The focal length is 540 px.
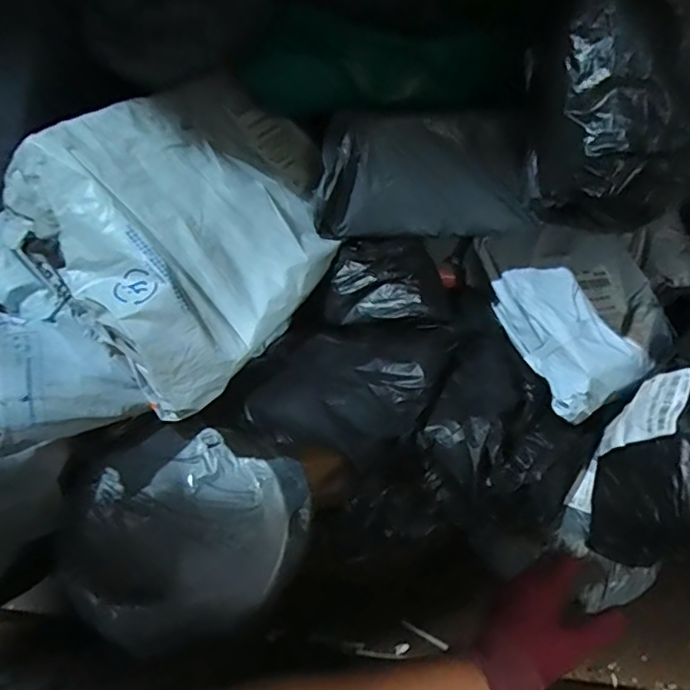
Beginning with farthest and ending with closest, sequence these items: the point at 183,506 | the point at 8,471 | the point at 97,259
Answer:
1. the point at 183,506
2. the point at 8,471
3. the point at 97,259

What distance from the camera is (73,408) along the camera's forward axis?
0.490m

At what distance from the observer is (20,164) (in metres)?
0.456

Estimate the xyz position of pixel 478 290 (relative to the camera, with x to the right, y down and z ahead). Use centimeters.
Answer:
(17.7, -7.3, 72.4)

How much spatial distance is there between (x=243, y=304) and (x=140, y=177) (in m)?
0.141

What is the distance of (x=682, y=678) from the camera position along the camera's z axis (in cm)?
55.3

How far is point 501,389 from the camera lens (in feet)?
1.952

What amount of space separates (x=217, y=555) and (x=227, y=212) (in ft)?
1.110

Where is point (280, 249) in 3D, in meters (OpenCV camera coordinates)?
(-0.063, -0.094, 0.538)

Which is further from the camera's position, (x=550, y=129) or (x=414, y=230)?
(x=414, y=230)

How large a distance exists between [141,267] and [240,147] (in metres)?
0.209

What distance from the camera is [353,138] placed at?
528 millimetres

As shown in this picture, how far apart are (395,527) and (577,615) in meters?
0.177

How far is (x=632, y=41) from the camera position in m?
0.384

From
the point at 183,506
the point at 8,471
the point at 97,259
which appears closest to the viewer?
the point at 97,259

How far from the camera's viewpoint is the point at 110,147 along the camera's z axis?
0.475 metres

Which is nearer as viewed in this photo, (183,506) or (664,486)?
(664,486)

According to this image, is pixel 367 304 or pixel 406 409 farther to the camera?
pixel 367 304

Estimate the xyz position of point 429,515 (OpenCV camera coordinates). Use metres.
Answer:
(0.085, 0.173, 0.552)

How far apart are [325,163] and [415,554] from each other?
441mm

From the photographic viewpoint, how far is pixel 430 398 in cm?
52.5

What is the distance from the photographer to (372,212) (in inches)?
22.28

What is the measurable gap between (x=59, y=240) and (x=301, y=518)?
34.8 cm
